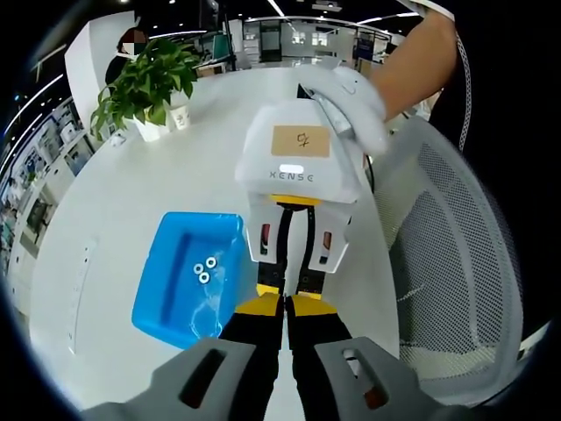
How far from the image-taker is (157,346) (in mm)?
155

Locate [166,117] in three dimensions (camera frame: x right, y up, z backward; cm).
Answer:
(-33.4, 26.6, -39.6)

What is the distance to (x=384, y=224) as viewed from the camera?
0.993ft

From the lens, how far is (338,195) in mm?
98

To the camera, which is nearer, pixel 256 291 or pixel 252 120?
pixel 256 291

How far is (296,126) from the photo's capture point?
0.325 feet

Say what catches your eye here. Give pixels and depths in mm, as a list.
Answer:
- tan sticker (302,141): 97 mm

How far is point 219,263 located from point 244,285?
4.6 cm

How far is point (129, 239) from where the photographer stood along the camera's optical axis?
0.841ft

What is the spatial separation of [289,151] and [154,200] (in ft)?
1.132

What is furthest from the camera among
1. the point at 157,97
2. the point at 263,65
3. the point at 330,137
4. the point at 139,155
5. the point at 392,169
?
the point at 263,65

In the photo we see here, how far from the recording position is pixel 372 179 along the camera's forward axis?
33.3 centimetres

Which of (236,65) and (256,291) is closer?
(256,291)

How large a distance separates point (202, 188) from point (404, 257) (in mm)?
376

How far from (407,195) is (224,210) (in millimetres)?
317

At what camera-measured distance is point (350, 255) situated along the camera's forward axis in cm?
24.3

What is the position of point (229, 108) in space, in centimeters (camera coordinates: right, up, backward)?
(-20.2, 37.8, -58.6)

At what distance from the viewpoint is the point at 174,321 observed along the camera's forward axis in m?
0.179
